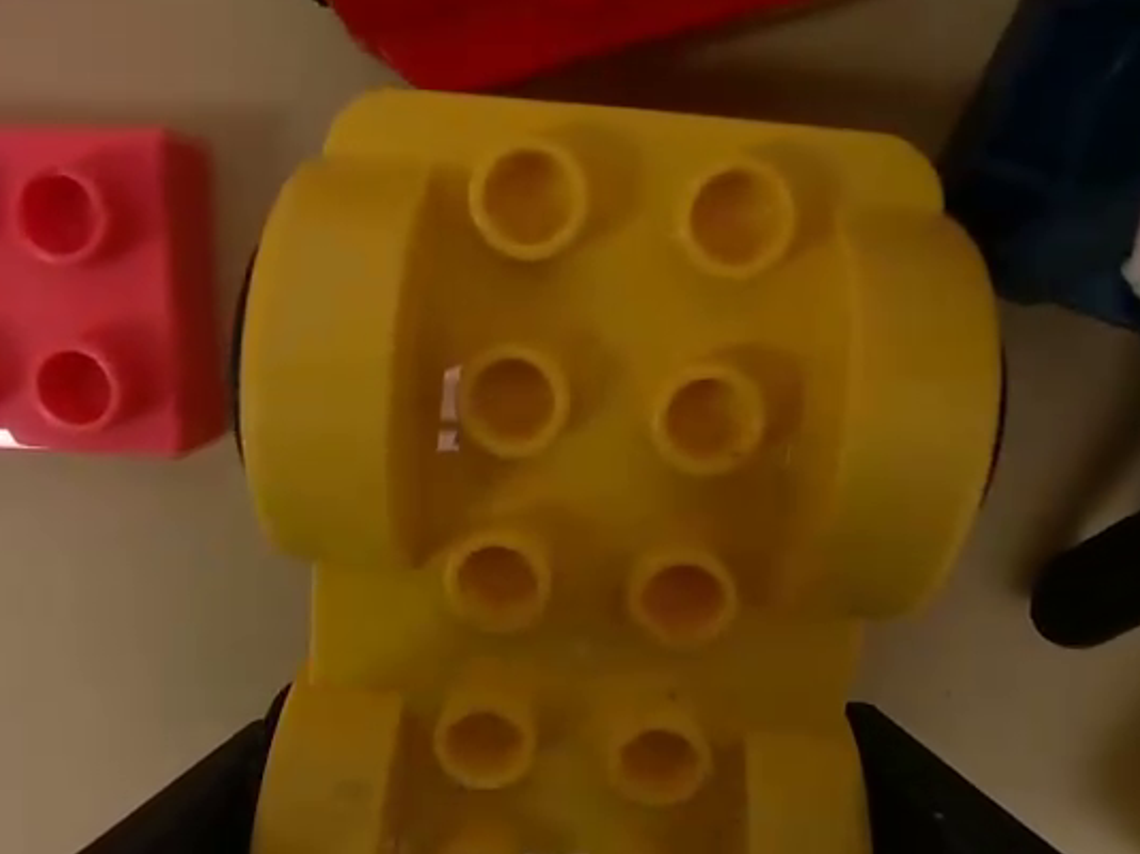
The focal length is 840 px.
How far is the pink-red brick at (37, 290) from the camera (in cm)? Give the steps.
True span ≈ 3.1 cm
Edge pixels: (37, 127), (37, 449)
Span in the image = 449 - 127 = 322 px
Distance from the camera = focal length * true span / span in the image = 840 * 3.1 / 322 = 8.1 cm
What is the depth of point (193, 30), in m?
0.09
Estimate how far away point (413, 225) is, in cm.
6.1
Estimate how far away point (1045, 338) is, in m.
0.09
